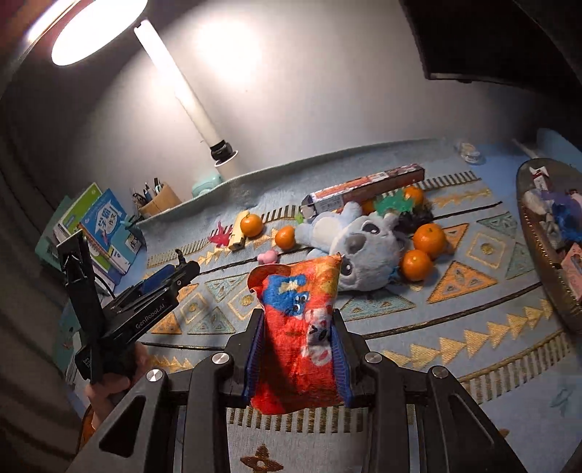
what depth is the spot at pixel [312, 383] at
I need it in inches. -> Roughly 3.5 in from the viewpoint.
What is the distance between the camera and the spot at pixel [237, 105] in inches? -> Around 12.8 in.
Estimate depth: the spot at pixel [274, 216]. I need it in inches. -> The spot at pixel [274, 216] sits about 13.5 in away.
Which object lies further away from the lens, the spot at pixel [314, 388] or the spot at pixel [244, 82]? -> The spot at pixel [244, 82] is further.
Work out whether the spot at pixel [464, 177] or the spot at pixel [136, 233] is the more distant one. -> I think the spot at pixel [136, 233].
